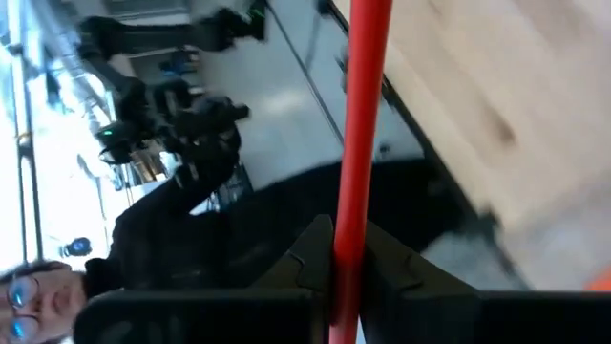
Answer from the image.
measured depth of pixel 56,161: 3.011 meters
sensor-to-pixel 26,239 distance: 2.758 meters
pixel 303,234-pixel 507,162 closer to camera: Pixel 303,234
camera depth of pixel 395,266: 0.067 meters
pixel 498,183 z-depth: 0.304 meters
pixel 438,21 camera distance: 0.309 meters
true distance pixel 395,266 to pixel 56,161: 3.861 meters
